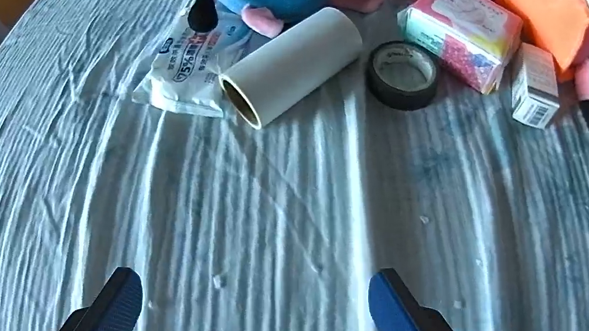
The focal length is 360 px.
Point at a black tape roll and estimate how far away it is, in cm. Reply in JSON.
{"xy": [404, 74], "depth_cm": 25.1}
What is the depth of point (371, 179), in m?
0.22
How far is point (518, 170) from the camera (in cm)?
20.1
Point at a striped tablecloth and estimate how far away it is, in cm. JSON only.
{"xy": [264, 244], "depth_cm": 21.3}
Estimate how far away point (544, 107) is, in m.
0.19
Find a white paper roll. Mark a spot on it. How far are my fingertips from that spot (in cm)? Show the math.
Where the fingertips would meet: at (255, 269), depth ≈ 13.1 cm
White paper roll: at (290, 65), depth ≈ 22.7 cm
Ahead = object depth - fingertip depth = 22.7 - 13.1 = 9.6 cm
Right of the fingertips ≈ 2.2 cm
Down from the fingertips ≈ -10.6 cm
Total distance = √(ahead² + right² + down²) = √(9.6² + 2.2² + (-10.6)²) = 14.5 cm
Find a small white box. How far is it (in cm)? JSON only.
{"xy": [536, 86], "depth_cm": 19.4}
